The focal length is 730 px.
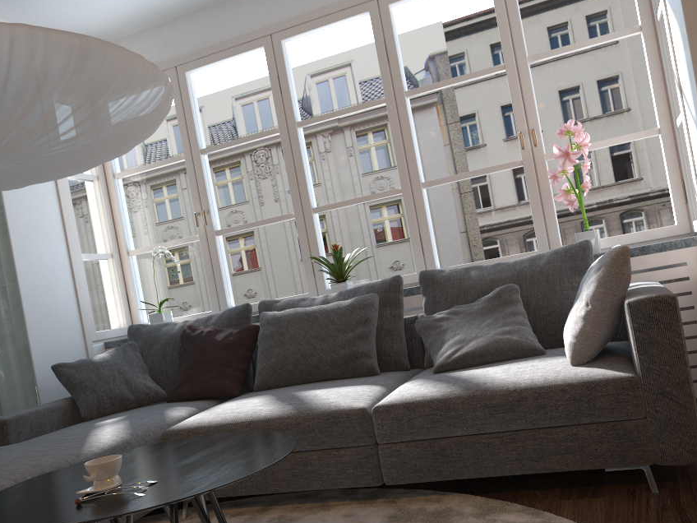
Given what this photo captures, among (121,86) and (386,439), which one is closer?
(121,86)

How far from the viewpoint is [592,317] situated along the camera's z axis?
2.65 metres

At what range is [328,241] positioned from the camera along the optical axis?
206 ft

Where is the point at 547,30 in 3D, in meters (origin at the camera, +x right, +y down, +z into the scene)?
(14.83, -17.20, 55.71)

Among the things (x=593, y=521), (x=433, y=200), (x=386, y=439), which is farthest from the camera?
(x=433, y=200)

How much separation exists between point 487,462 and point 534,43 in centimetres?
5791

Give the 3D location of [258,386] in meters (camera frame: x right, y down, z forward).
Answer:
(-0.45, 0.62, 3.56)

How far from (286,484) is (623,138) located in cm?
248

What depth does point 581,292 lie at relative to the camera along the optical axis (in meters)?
2.80

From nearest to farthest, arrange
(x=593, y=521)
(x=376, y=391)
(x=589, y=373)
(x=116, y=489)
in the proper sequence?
(x=116, y=489) → (x=593, y=521) → (x=589, y=373) → (x=376, y=391)

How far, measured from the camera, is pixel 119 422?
3281 millimetres

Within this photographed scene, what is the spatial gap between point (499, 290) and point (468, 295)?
17cm

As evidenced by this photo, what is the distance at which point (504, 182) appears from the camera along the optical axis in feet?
191

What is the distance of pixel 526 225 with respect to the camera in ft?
188

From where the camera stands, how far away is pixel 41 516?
1.57 meters

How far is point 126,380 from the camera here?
3.79m

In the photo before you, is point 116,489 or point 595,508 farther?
point 595,508

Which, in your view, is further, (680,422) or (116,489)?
(680,422)

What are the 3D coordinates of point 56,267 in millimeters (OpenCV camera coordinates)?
(-1754, 37, 4313)

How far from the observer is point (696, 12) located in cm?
287

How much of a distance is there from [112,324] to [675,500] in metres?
39.6

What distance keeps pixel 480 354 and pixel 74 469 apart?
65.2 inches

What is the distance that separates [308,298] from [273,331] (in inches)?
12.1
